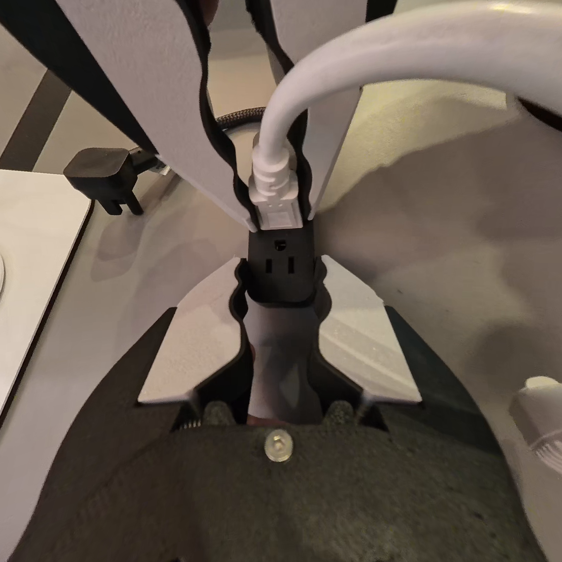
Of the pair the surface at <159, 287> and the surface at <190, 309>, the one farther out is the surface at <159, 287>.
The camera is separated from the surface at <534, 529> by 0.11 metres.
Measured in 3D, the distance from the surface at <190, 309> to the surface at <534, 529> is 0.18 metres.
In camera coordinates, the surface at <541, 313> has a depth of 0.13 metres.
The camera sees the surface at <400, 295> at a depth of 0.14 metres.
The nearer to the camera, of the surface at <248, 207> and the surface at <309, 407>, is the surface at <248, 207>.
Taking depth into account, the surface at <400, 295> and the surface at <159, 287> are 0.16 metres apart.
